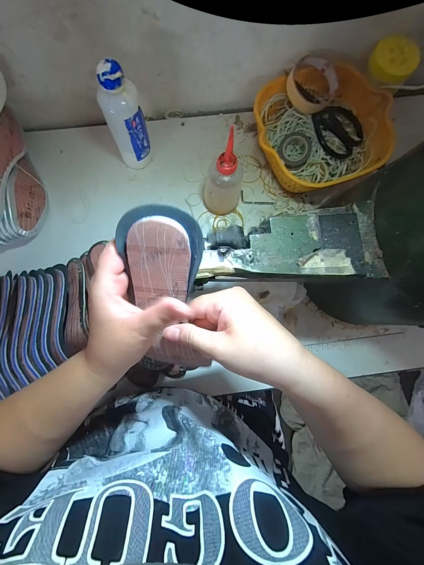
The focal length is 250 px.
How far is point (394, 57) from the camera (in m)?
0.401
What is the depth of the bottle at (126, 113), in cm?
40.2
